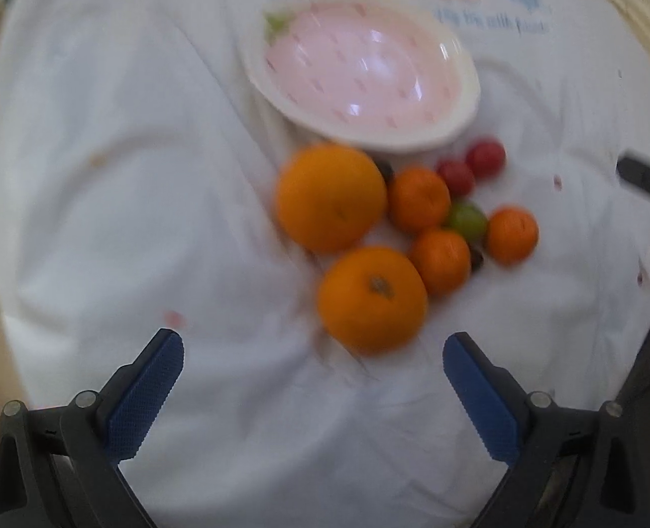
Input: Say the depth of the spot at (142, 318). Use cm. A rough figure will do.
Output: 17 cm from the camera.
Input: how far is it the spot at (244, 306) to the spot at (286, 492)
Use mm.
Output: Best guess: 134 mm.
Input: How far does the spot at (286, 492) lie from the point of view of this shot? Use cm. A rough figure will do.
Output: The camera is 17 cm from the spot at (286, 492).
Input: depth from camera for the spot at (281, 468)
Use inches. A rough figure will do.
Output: The spot at (281, 468) sits about 7 in away.
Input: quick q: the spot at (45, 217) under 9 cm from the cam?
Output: no
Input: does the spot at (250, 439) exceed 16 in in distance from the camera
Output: no
